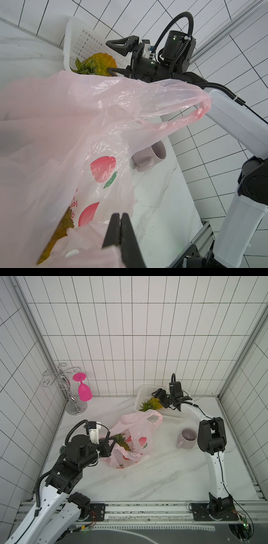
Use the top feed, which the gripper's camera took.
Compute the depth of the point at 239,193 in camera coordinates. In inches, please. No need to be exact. Maybe 14 inches.
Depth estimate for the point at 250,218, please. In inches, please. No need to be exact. Estimated at 14 inches.
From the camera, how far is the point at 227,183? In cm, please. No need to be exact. 71 centimetres from the camera.
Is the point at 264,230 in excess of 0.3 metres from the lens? Yes.
